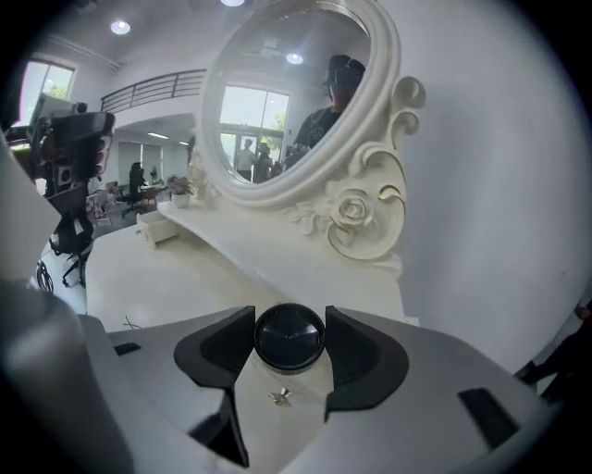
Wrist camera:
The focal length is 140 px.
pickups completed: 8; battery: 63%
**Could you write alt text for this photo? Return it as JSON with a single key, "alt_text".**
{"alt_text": "A gripper holds a round black object above a white vanity table with an ornate oval mirror."}

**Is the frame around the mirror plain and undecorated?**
No, it has carved scrolls and a rose.

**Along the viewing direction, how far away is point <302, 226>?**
The camera is 277 mm from point <302, 226>.

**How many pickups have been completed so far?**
8 pickups

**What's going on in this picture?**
A gripper is holding a round, dark, glossy object over a white vanity table with a carved mirror, in a bright room where people show in the reflection.

